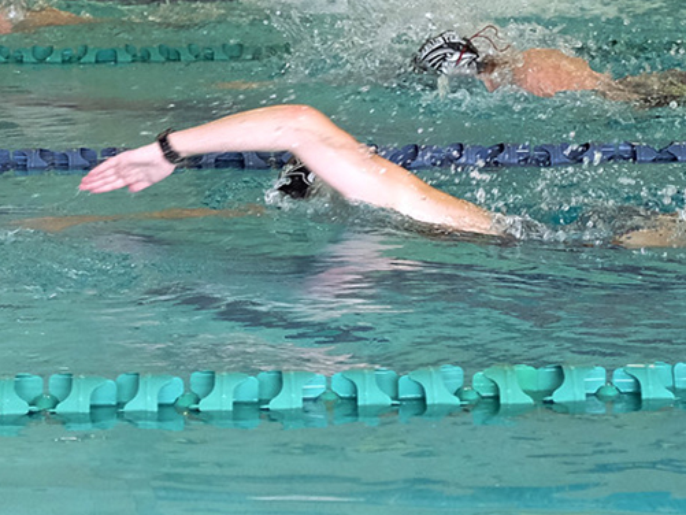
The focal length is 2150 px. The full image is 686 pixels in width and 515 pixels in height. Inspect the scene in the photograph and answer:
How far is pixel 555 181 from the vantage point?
13.5 feet

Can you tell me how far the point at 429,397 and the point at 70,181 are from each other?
5.66 ft

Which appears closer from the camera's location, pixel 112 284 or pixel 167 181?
pixel 112 284

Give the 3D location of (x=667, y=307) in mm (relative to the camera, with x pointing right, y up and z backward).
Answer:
(465, -73, -3069)

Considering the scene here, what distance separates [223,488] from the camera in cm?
237

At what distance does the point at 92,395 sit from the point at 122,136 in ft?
6.87

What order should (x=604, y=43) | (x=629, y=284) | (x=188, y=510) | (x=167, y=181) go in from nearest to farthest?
1. (x=188, y=510)
2. (x=629, y=284)
3. (x=167, y=181)
4. (x=604, y=43)

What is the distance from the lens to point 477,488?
2342 mm

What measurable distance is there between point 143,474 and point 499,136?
234 centimetres

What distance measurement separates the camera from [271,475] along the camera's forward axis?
2.41m

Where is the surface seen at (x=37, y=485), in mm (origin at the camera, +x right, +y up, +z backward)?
(-325, -244, -2382)

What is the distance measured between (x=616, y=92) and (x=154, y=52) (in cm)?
152

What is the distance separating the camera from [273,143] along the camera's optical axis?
351cm

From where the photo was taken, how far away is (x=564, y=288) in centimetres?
322

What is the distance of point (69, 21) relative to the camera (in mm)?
6383

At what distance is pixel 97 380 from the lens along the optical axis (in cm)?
270

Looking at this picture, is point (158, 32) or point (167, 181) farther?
point (158, 32)

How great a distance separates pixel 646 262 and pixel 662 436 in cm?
91

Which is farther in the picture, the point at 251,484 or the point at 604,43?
the point at 604,43

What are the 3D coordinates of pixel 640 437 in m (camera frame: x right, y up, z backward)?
(0.34, -0.21, -2.49)

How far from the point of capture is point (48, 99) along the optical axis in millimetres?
5265

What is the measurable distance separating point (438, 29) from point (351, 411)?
11.4 ft

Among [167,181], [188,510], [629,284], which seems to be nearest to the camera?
[188,510]
